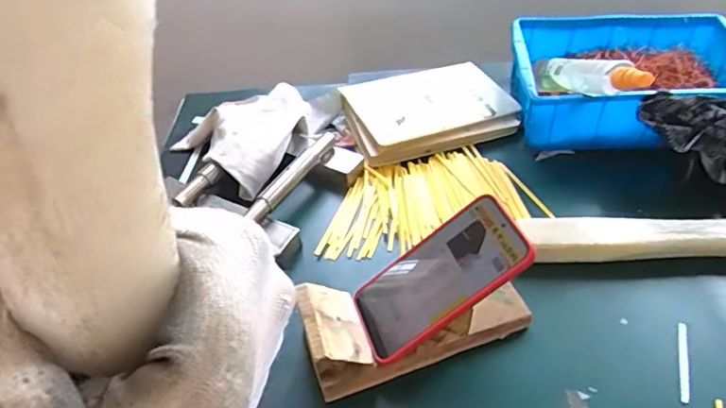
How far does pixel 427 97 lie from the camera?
0.720 m

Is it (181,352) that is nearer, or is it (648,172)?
(181,352)

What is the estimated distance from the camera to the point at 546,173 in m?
0.662

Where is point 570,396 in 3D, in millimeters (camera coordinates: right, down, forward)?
(176, 163, 458)

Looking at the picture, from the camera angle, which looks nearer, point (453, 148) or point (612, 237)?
point (612, 237)

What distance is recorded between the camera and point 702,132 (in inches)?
22.88

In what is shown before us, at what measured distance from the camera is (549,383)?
0.469 metres

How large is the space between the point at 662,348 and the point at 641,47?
0.443 m

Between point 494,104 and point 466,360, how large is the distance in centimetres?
36.0

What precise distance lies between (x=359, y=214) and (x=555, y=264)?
21.7cm

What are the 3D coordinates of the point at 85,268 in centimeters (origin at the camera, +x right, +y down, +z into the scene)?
(-4.8, 1.1, 9.3)

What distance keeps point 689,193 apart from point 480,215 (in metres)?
0.293

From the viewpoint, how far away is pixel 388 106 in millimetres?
714

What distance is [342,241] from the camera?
0.595 metres

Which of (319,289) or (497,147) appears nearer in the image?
(319,289)

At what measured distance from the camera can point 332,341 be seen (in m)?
0.451

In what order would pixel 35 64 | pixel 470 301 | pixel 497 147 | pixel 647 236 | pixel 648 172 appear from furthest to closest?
pixel 497 147 → pixel 648 172 → pixel 647 236 → pixel 470 301 → pixel 35 64

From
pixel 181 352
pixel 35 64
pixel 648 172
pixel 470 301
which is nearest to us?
pixel 35 64

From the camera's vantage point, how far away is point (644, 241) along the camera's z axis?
0.541 metres

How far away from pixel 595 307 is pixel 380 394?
225 mm

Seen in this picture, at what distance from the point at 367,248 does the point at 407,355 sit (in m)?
0.147

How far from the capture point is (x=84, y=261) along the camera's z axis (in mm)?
92

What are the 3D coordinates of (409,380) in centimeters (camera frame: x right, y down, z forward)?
(4.1, 15.6, 47.9)
